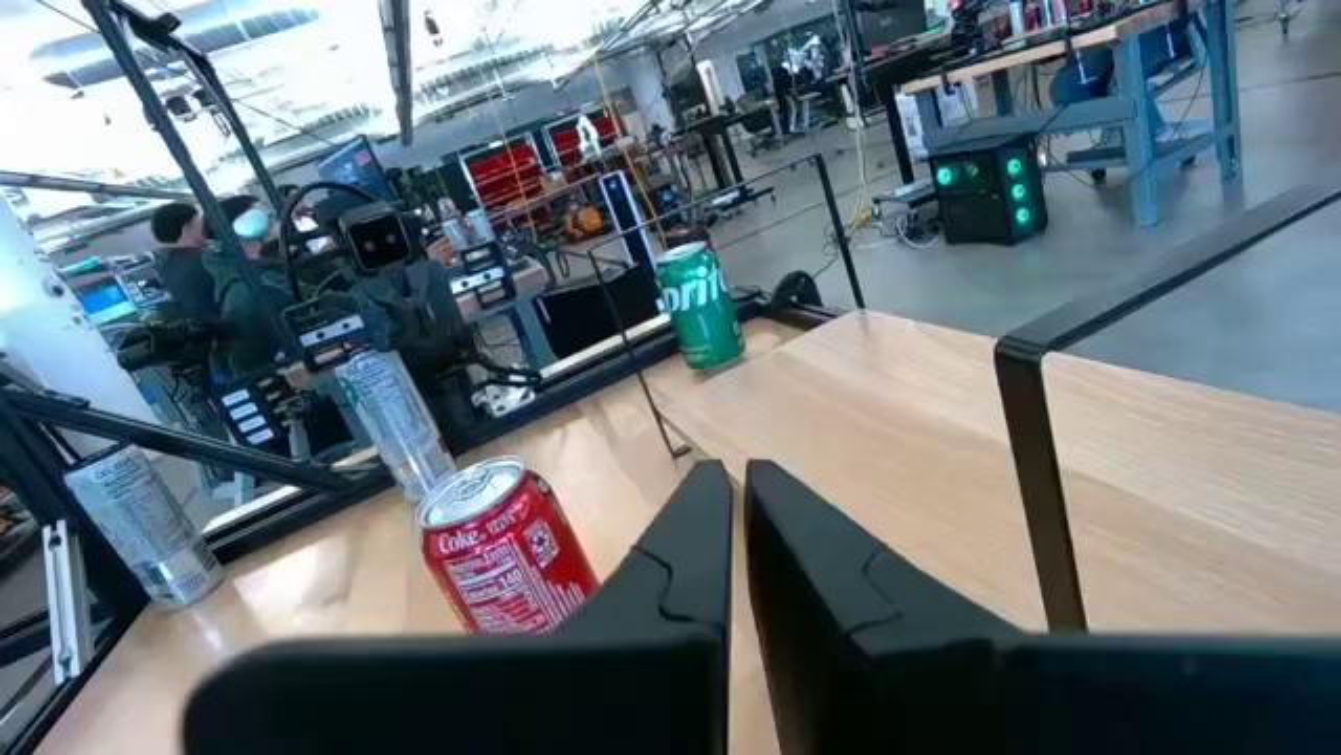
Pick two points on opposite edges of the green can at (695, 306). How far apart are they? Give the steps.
Physical size ≈ 6.0 cm
Opposite edges: (671, 316), (728, 295)
Size in pixels = √((728 − 671)² + (316 − 295)²) = 61 px
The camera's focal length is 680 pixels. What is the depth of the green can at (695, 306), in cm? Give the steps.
Depth = focal length × physical size ÷ size in pixels = 680 × 6.0 ÷ 61 = 66.9 cm
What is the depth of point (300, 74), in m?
3.50
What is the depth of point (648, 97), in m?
4.00
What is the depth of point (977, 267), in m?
2.77
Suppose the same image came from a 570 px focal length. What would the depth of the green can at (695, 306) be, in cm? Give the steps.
Depth = focal length × physical size ÷ size in pixels = 570 × 6.0 ÷ 61 = 56.1 cm
